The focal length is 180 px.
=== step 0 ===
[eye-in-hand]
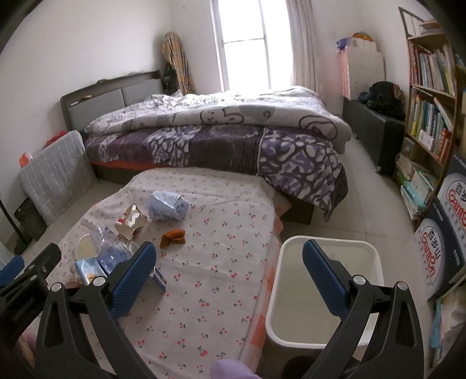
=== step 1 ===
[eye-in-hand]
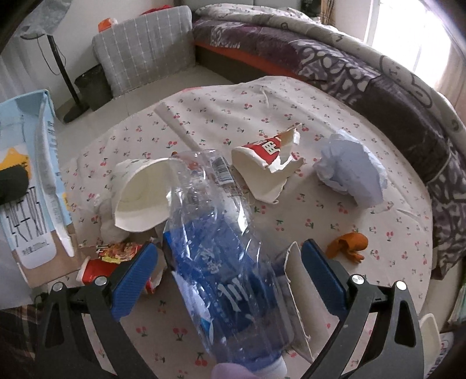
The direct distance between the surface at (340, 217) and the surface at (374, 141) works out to 19.8 cm.
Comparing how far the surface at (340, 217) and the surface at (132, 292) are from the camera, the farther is the surface at (340, 217).
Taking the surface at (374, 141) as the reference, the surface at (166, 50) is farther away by 59.9 cm.
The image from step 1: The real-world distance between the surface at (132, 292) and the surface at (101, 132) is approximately 97.2 cm.
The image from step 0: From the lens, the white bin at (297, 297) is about 35.8 cm away.
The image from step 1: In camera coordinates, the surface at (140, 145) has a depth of 25.9 cm.
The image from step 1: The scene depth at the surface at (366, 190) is 14.9 cm.
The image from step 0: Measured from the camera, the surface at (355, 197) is 78.3 cm away.
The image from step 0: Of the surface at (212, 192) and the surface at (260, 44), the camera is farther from the surface at (260, 44).
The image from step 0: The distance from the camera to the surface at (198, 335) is 20.8 cm.
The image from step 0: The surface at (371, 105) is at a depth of 88.5 cm.
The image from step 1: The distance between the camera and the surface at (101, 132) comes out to 72.4 cm.
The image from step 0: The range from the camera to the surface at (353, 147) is 126.3 cm.
